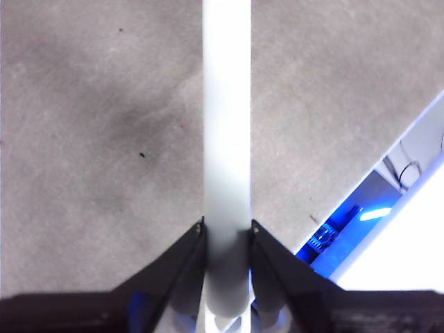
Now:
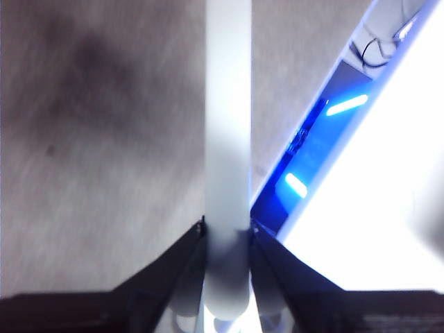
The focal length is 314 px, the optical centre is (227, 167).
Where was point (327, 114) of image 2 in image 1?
[360, 219]
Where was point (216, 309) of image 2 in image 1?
moved
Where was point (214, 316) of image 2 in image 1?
moved
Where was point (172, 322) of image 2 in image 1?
on the gripper
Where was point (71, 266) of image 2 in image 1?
[120, 261]
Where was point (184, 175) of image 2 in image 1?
hidden
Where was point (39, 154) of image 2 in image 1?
[131, 155]
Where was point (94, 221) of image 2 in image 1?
[154, 224]
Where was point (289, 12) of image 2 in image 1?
[360, 95]
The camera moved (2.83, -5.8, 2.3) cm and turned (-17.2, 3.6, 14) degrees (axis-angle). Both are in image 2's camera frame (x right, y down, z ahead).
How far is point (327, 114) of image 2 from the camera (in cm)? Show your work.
Same point in image 1: (360, 219)
Lens distortion: small
Corrected for the turn = (360, 219) rotated by (17.2, -3.6, -14) degrees = (336, 94)
Parallax in y = 94 − 114 = -20 px
Pixels from centre = 94 − 167 = -73 px
Depth = (focal length × move down − pixels from centre × move ahead) ÷ parallax = (314 × (-5.8) − (-73) × 2.3) ÷ (-20) = (-1821.2 − (-167.9)) ÷ (-20) = -1653.3 ÷ (-20) = 82.7 cm
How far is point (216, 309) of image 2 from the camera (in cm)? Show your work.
Same point in image 1: it moved, so can't triangulate
Estimated depth ≈ 11.5 cm
